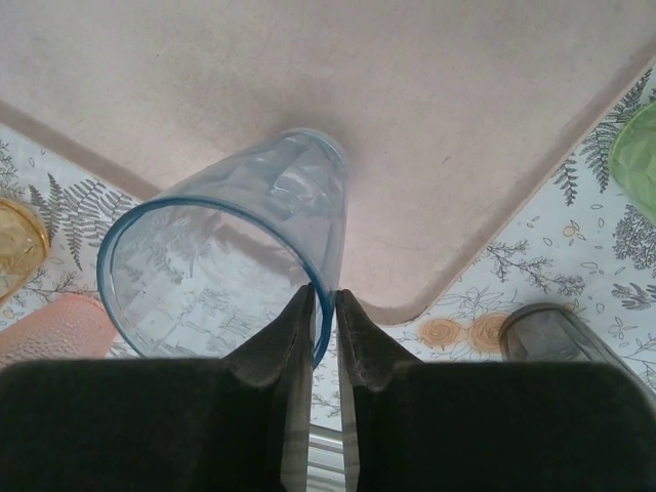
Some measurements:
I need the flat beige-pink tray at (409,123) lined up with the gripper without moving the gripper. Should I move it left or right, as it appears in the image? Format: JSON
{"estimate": "left"}

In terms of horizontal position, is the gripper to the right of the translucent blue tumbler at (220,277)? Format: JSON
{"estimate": true}

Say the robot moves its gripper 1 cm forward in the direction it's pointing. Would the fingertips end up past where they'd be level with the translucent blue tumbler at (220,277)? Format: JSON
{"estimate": false}

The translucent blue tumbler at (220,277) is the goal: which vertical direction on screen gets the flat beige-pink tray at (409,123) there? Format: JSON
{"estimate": "down"}

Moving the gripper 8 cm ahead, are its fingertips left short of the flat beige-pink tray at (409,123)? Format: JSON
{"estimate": true}

